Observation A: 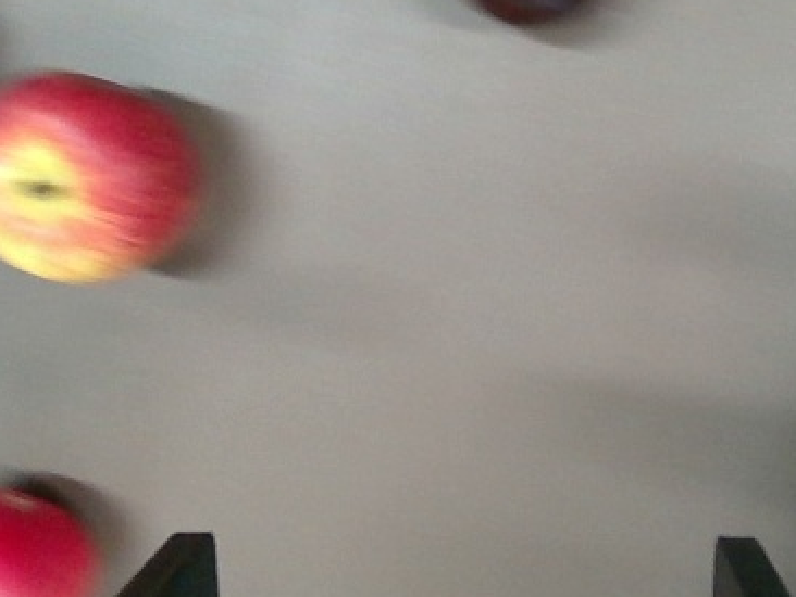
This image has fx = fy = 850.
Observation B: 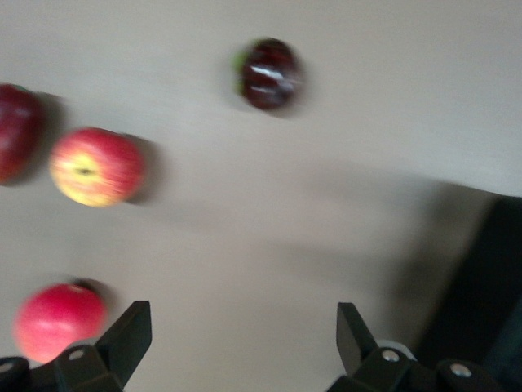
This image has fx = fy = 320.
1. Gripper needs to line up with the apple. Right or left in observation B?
left
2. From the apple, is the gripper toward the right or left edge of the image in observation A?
right
